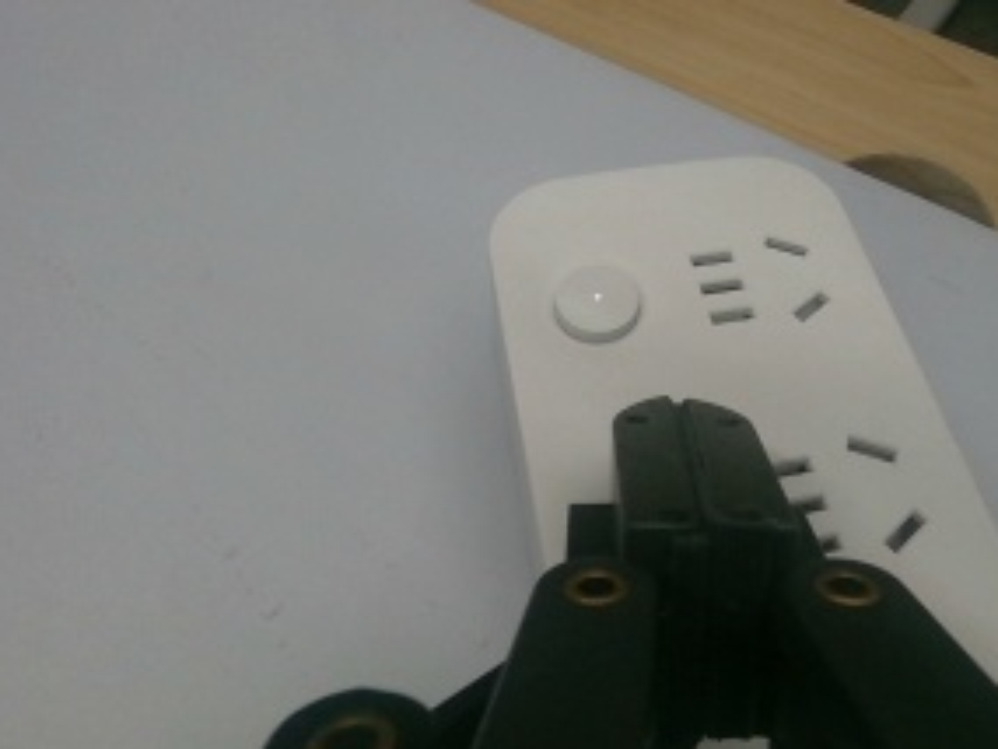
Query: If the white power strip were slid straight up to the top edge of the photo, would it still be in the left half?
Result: no
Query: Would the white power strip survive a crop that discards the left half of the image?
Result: yes
